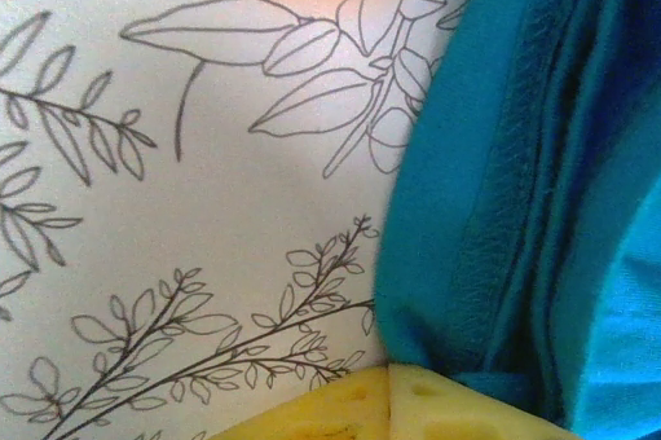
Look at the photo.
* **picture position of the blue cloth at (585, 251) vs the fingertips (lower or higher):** Higher.
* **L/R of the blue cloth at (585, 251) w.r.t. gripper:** Right.
